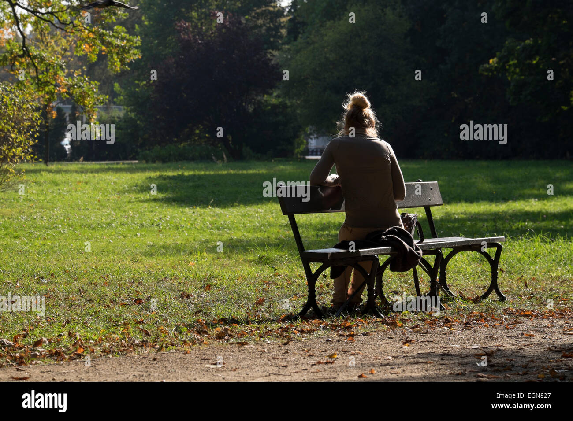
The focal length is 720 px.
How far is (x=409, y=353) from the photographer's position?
17.2 feet

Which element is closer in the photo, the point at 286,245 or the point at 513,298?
the point at 513,298

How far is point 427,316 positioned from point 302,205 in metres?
1.56

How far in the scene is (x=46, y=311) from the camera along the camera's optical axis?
23.0 feet

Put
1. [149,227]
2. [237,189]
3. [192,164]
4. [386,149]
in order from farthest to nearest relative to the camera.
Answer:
1. [192,164]
2. [237,189]
3. [149,227]
4. [386,149]

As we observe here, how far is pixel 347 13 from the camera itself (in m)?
44.5

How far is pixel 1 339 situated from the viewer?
230 inches

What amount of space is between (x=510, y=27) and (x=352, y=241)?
1842cm

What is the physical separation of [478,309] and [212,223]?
8459 millimetres

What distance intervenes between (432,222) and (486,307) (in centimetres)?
145

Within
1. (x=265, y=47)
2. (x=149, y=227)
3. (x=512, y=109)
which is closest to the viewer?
(x=149, y=227)

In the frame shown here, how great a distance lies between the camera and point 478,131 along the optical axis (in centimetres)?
4422

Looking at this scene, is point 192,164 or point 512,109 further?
point 512,109

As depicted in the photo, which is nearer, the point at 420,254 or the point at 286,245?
the point at 420,254

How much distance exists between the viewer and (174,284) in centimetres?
853

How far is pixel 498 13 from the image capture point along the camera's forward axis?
73.8 feet

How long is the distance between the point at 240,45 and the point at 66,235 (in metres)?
31.6

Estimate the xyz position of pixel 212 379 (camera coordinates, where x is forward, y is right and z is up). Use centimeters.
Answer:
(455, -47, -107)

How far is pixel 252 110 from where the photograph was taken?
4550cm

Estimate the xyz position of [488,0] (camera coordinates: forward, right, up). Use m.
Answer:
(39.53, 11.04, 11.50)

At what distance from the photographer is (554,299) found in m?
7.69

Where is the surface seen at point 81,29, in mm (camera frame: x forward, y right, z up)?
(17844, -5059, 4472)
